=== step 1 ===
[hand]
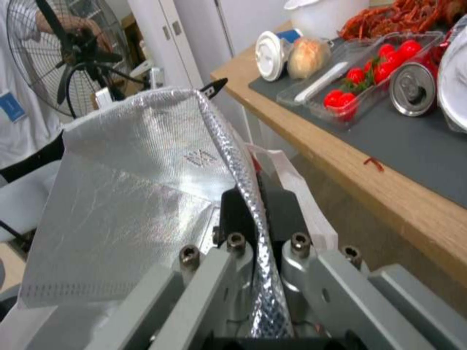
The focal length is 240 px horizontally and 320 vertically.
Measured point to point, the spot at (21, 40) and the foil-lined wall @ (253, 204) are 59.4 inches apart.
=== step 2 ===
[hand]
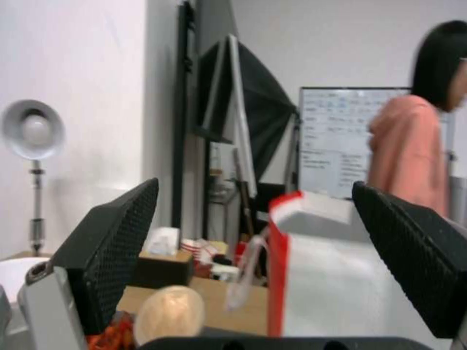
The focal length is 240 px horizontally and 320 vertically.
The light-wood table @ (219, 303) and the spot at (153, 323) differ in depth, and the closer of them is the spot at (153, 323).
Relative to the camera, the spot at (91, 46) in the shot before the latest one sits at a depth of 43.9 inches.
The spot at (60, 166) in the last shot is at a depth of 34.5 inches.
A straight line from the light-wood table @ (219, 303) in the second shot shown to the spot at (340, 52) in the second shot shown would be 107.4 inches long.
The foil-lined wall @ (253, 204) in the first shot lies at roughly 4.2 inches from the camera.
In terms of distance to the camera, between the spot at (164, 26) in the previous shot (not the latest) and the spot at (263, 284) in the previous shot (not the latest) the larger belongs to the spot at (164, 26) in the previous shot (not the latest).
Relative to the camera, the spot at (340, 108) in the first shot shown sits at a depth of 13.0 inches.
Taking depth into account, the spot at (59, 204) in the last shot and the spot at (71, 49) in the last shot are 17.2 inches apart.
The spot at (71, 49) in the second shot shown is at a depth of 33.4 inches.
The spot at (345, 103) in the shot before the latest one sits 13.3 inches from the camera.
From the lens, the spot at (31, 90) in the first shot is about 44.3 inches away.
